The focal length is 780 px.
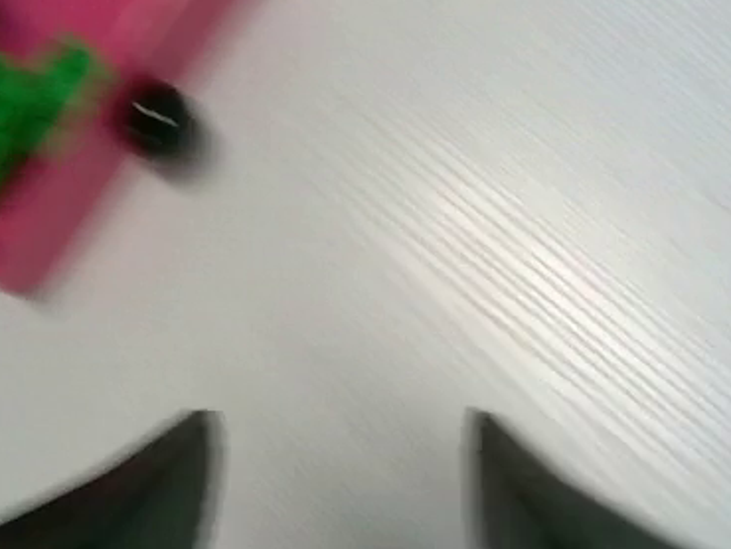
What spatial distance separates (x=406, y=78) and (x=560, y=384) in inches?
5.11

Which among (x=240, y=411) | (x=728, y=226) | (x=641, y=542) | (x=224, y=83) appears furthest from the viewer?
(x=224, y=83)

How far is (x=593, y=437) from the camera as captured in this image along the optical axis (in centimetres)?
27.1

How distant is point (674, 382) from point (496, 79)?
12.9cm

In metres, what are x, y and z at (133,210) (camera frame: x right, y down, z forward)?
(-0.095, -0.026, 0.319)

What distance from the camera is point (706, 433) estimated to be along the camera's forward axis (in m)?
0.264

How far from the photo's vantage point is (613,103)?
0.287 meters

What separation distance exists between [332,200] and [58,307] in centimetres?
12.3

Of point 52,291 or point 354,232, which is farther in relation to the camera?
point 52,291

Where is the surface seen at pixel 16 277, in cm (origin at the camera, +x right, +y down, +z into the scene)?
(-13.9, 0.2, 30.9)

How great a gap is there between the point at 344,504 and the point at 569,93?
17.4 cm

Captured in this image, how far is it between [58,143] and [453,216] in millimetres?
150

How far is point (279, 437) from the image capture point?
0.965 ft

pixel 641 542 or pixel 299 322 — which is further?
pixel 299 322

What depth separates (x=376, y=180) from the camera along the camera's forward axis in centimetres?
30.1

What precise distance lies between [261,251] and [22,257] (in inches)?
3.72

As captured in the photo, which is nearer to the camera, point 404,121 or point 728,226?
point 728,226

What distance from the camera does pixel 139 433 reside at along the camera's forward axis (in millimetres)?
305

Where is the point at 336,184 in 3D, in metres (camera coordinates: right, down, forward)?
(-0.011, -0.034, 0.304)

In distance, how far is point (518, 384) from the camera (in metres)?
0.279

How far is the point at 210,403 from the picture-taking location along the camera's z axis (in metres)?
0.301

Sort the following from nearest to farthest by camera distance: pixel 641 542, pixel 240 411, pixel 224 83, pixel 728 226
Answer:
pixel 641 542 < pixel 728 226 < pixel 240 411 < pixel 224 83

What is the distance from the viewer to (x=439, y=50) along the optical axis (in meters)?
0.303
